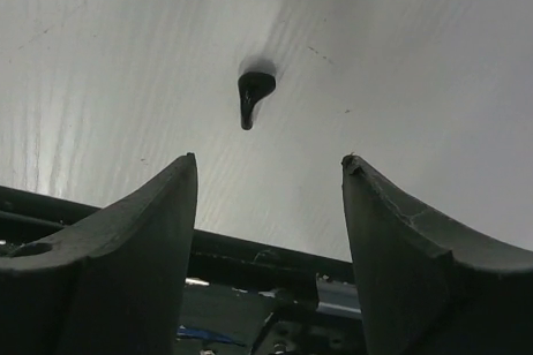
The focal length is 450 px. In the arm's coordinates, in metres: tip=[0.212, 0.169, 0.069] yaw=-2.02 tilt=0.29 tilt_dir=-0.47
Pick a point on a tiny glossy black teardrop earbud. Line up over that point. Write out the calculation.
Tiny glossy black teardrop earbud: at (256, 85)
Where the gripper would land: (269, 81)
Offset right in the image ~ -0.005 m
Offset up in the image ~ -0.001 m
Image right, in the arm's axes = (cos(yaw), sin(yaw)) = (cos(-2.02), sin(-2.02)) = (-0.434, -0.901)
Image up, in the arm's axes = (-sin(yaw), cos(yaw)) = (0.901, -0.434)
Move = offset right * image right + offset up * image up = -0.005 * (-0.434, -0.901) + (-0.001) * (0.901, -0.434) = (0.001, 0.005) m
Target = tip + move = (0.212, 0.169) + (0.001, 0.005) = (0.213, 0.174) m
Distance to move = sqrt(0.001**2 + 0.005**2) = 0.005 m
Lined up to begin with (within 0.02 m)? 0.005 < 0.02, so yes
